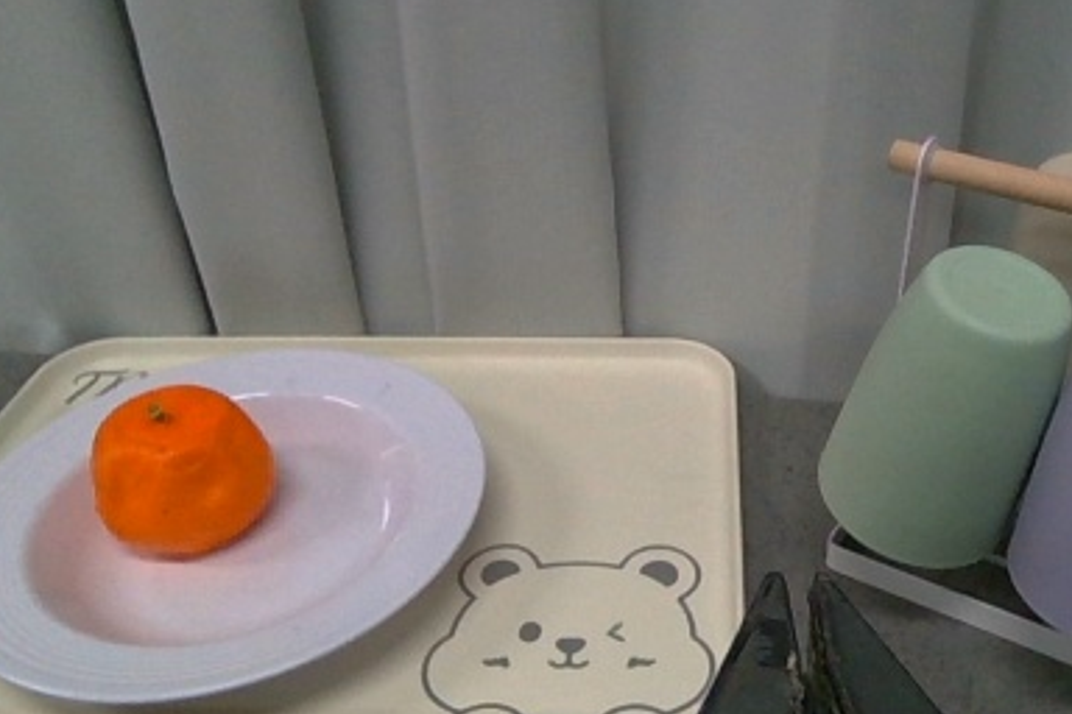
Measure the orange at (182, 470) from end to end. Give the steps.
Real size ≈ 7.4 cm
Endpoints: (182, 386), (182, 556)
Apparent size = 556 − 386 = 170 px
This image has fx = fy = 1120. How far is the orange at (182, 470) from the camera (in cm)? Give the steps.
Distance = focal length × real size / apparent size = 1120 × 7.4 / 170 = 48.8 cm
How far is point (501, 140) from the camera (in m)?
0.543
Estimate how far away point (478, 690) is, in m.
0.431
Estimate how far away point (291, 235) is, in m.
0.580
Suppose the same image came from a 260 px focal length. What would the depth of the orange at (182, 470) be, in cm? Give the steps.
Distance = focal length × real size / apparent size = 260 × 7.4 / 170 = 11.3 cm
